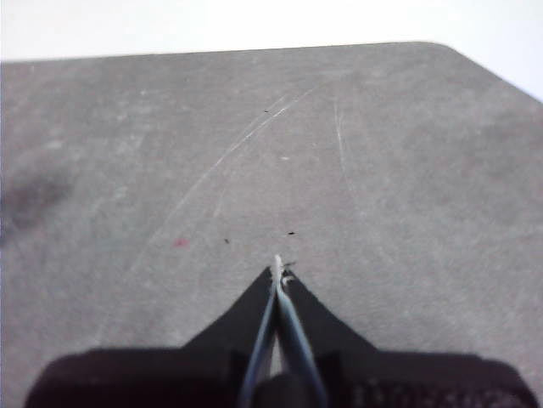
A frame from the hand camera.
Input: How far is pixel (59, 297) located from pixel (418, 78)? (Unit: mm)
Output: 551 millimetres
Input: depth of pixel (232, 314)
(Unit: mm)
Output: 93 millimetres
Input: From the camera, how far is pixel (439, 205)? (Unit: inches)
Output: 13.3 inches
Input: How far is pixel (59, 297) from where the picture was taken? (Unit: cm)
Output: 26.3 centimetres
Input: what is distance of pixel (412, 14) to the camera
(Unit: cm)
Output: 70.1 centimetres
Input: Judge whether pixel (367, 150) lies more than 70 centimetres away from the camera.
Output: no
